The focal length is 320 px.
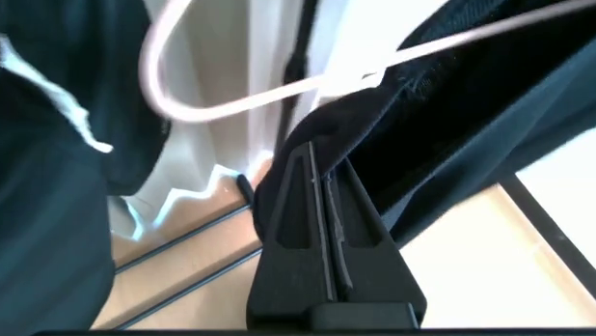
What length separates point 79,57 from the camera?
11.92 inches

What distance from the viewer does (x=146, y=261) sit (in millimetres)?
1079

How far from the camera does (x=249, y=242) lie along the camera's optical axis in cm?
115.3

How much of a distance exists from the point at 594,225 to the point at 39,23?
1608 mm

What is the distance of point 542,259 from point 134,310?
5.100 feet

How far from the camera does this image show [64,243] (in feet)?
1.074

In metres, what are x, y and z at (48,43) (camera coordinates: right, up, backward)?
(-0.223, 0.111, -0.274)

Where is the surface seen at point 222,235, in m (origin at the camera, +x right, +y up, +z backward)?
(-0.280, -0.247, -1.152)

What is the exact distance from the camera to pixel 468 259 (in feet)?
4.072

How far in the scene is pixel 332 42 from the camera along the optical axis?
2.509 feet

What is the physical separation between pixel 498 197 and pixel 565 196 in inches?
9.25

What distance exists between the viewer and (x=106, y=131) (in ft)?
1.176

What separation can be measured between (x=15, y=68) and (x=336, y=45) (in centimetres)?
67.7

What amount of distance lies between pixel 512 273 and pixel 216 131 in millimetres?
1247

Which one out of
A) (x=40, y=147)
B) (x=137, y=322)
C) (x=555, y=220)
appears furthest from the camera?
(x=555, y=220)

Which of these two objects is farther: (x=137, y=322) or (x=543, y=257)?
(x=543, y=257)

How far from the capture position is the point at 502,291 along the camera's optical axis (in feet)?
3.932

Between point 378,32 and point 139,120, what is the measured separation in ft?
1.960

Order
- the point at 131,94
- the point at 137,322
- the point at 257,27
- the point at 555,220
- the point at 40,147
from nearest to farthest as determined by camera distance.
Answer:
the point at 40,147 < the point at 131,94 < the point at 257,27 < the point at 137,322 < the point at 555,220

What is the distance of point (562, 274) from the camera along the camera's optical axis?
1.257 meters

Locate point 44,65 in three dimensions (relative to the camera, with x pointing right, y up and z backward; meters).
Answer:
(-0.227, 0.092, -0.274)

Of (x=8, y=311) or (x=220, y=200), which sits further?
(x=220, y=200)

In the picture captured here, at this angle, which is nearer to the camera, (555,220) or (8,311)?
(8,311)
